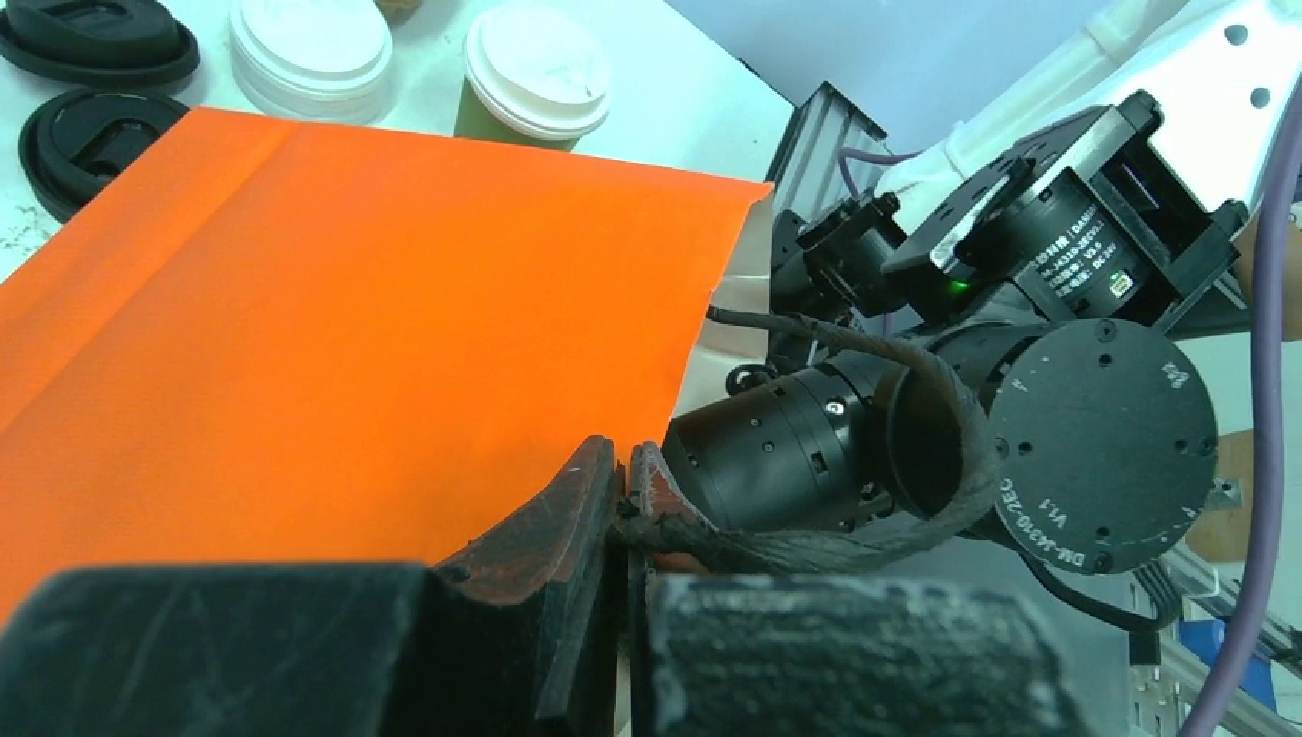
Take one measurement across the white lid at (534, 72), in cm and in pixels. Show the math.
Physical size ≈ 8.4 cm
Opposite edges: (465, 72), (610, 72)
Apparent size = 610 - 465 = 145 px
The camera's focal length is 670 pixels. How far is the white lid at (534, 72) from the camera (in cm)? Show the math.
Depth = focal length · physical size / apparent size = 670 · 8.4 / 145 = 38.8 cm
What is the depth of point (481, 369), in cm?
20.2
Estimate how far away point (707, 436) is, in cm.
20.7
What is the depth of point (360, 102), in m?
0.418
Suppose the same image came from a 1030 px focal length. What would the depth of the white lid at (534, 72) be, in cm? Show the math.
Depth = focal length · physical size / apparent size = 1030 · 8.4 / 145 = 59.7 cm
